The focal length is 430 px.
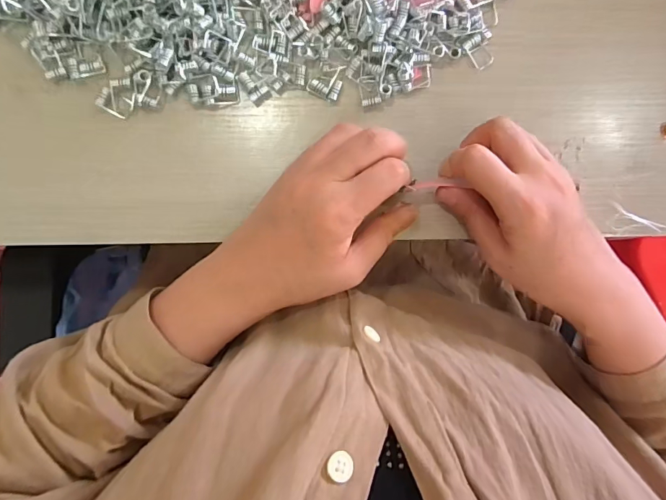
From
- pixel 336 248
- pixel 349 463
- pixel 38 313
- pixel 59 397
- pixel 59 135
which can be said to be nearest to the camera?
pixel 349 463

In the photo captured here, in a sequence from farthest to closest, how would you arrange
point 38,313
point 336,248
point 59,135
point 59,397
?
point 38,313, point 59,135, point 59,397, point 336,248

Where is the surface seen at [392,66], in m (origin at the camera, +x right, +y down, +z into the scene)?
(0.041, -0.126, 0.286)

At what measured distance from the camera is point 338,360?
8.97 inches

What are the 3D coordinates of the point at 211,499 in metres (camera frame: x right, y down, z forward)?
(-0.046, 0.097, 0.184)

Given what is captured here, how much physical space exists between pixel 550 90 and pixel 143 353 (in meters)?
0.31

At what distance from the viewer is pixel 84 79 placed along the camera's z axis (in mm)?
305

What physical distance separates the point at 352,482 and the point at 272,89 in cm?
23.5

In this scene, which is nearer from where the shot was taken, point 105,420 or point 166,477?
point 166,477

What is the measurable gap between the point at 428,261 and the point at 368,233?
15.4cm

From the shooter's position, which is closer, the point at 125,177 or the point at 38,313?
the point at 125,177

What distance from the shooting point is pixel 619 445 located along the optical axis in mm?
262

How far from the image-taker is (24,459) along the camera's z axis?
0.871 feet

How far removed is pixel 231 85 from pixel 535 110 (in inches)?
8.31

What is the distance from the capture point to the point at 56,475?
0.884 ft

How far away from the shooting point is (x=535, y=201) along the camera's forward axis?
22.5 cm

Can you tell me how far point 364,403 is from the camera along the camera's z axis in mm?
207

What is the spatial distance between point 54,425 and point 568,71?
1.290ft

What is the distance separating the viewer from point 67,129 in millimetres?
309

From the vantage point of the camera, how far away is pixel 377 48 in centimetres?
27.8

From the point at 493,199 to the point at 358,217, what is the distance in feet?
0.25

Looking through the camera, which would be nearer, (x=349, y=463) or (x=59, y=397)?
(x=349, y=463)

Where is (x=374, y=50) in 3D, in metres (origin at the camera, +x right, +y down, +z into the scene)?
(0.029, -0.133, 0.278)
